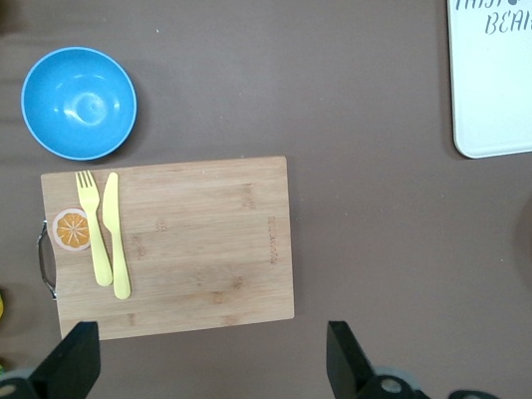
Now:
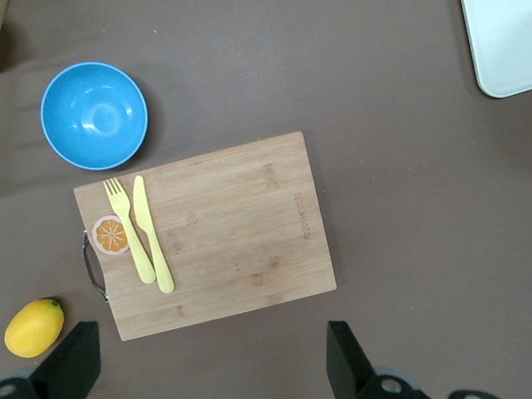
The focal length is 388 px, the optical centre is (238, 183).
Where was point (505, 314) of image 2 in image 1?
[447, 364]
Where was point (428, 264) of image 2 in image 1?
[384, 306]
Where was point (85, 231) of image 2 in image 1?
[44, 221]
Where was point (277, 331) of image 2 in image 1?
[228, 354]
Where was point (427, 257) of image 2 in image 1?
[384, 299]
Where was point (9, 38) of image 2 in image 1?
[1, 5]
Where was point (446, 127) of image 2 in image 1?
[420, 176]
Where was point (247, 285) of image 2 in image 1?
[206, 302]
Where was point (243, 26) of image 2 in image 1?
[246, 44]
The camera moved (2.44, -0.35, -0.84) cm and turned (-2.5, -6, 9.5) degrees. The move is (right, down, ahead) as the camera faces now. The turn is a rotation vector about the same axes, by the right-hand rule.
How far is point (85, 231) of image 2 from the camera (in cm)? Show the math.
Match in image 1: (44, 221)
Lens distortion: small
Without the rotation = (44, 221) rotated by (2.5, 6, -9.5) degrees = (100, 229)
Shift in x = 100 - 85 = 15 px
Pixels from centre = 100 - 238 = -138 px
Depth = (focal length * move right - pixels from centre * move ahead) / shift = (388 * 2.44 - (-138) * (-0.84)) / 15 = (946.72 - 115.92) / 15 = 830.8 / 15 = 55.4 cm
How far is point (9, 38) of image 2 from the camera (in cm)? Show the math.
Match in image 1: (1, 5)
Lens distortion: small
Without the rotation = (1, 5) rotated by (2.5, 6, -9.5) degrees = (24, 32)
Shift in x = 24 - 9 = 15 px
Pixels from centre = 24 - 238 = -214 px
Depth = (focal length * move right - pixels from centre * move ahead) / shift = (388 * 2.44 - (-214) * (-0.84)) / 15 = (946.72 - 179.76) / 15 = 766.96 / 15 = 51.1 cm
